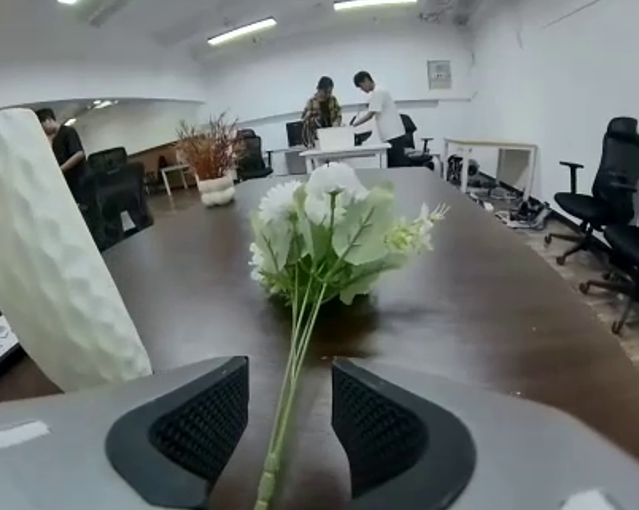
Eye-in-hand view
Comparing point (236, 318) with the stem seen at (277, 423), the object at greater depth is point (236, 318).
Point (425, 50) lies at roughly 3.41 m from the camera.
The distance between the camera and point (506, 289) comes out to 0.22 m.
The distance from the camera to point (441, 97) is 3.81 m.
When point (441, 35) and point (221, 64) are compared by distance to the camera, the closer is point (441, 35).
The z-distance from the camera to point (460, 94) is 3.71 m.
The Euclidean distance from point (221, 64) to point (425, 50) measures 4.12 m.
